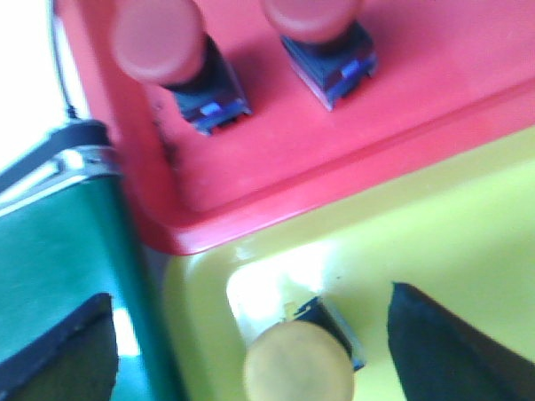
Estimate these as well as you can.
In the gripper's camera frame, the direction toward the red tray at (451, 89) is up.
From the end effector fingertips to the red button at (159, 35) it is 117 mm.
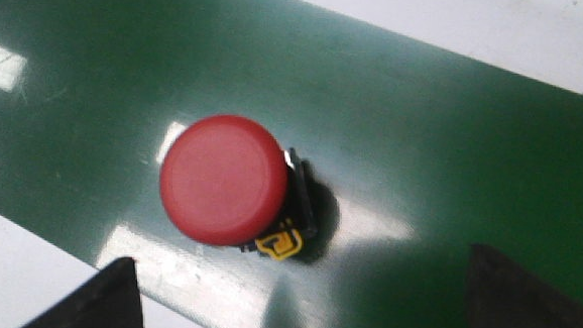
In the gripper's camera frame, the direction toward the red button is up.
